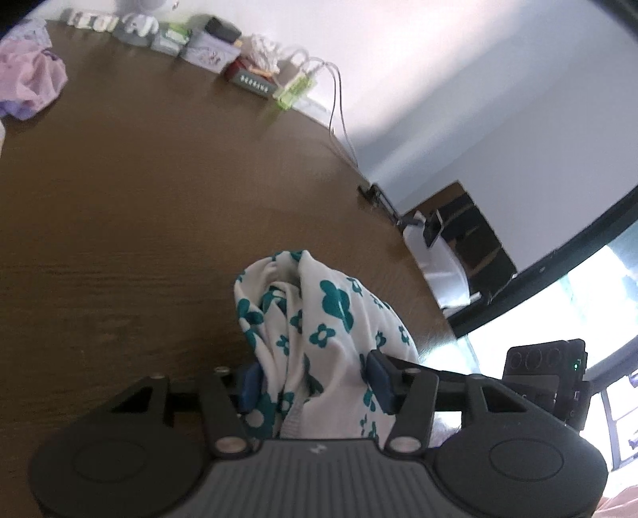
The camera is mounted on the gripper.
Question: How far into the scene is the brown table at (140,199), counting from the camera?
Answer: About 19.3 cm

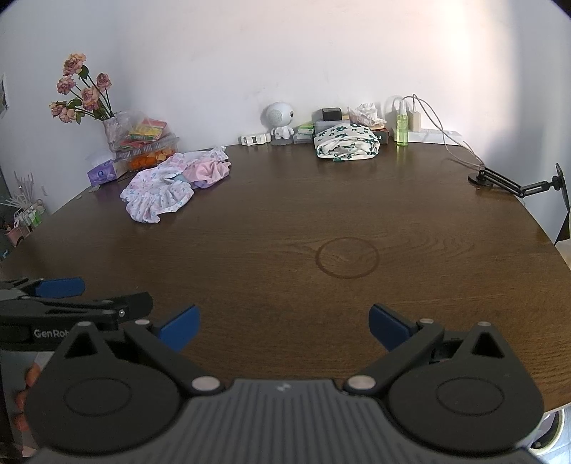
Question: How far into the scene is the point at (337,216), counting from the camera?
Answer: About 39.9 cm

